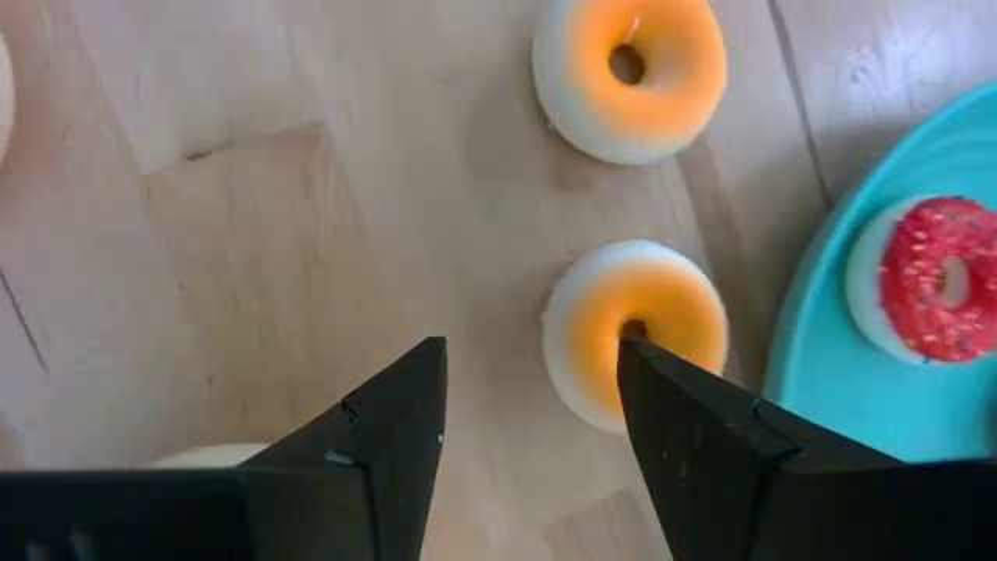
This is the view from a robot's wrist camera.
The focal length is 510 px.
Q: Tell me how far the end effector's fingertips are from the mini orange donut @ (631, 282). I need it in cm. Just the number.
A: 3.0
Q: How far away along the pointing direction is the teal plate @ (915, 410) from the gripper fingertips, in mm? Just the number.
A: 42
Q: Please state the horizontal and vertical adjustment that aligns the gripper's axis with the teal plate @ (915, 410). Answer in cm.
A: 12.6 right; 4.2 down
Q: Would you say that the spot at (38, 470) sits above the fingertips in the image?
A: no
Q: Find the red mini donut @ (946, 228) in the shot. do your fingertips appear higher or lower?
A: lower
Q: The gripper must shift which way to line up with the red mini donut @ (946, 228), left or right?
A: right
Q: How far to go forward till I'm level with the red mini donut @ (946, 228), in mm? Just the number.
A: 40
